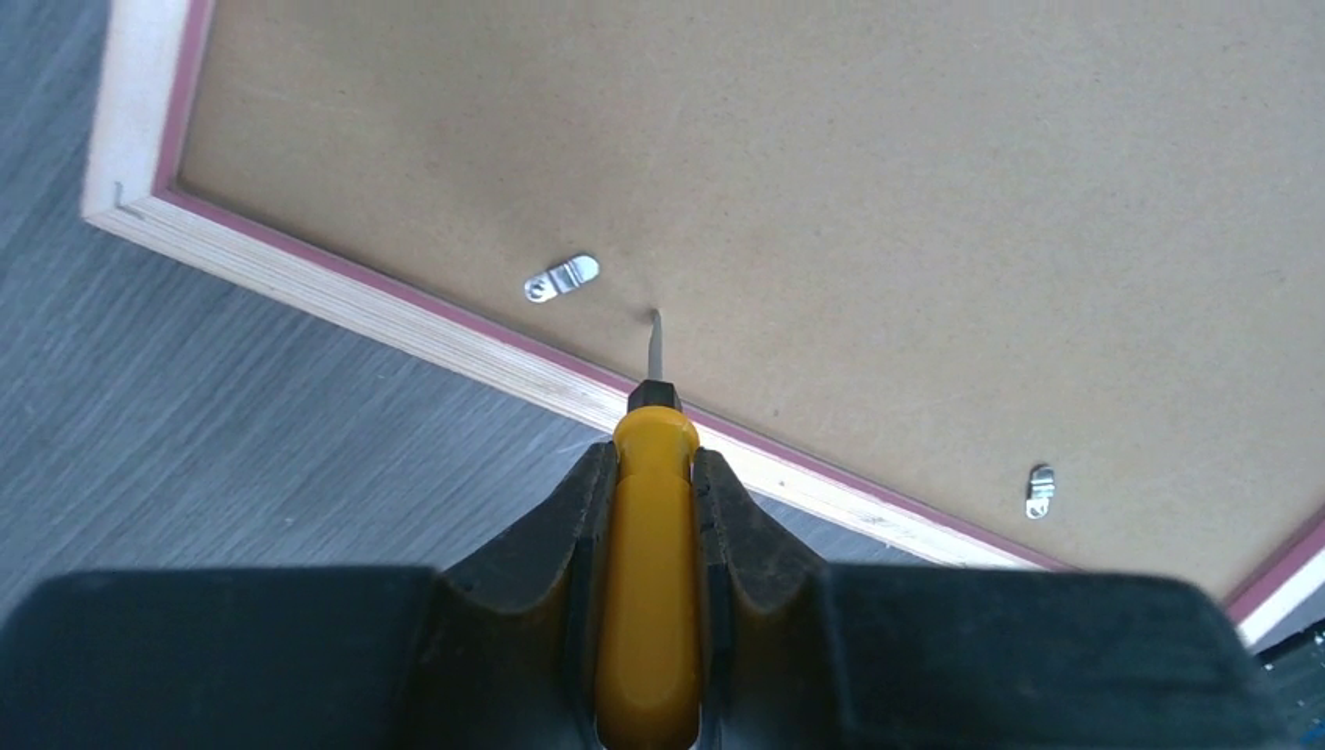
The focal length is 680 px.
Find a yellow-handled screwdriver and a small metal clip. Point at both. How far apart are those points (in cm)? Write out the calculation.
Yellow-handled screwdriver: at (646, 686), depth ≈ 8.1 cm
Small metal clip: at (572, 274), depth ≈ 20.2 cm
Offset in the image plane ≈ 7.3 cm
Depth offset = 20.2 - 8.1 = 12.1 cm
Total distance = √(offset in the image plane² + depth offset²) = √(7.3² + 12.1²) = 14.1 cm
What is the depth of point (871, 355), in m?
0.221
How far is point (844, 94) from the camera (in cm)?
18.5
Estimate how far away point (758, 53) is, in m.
0.180
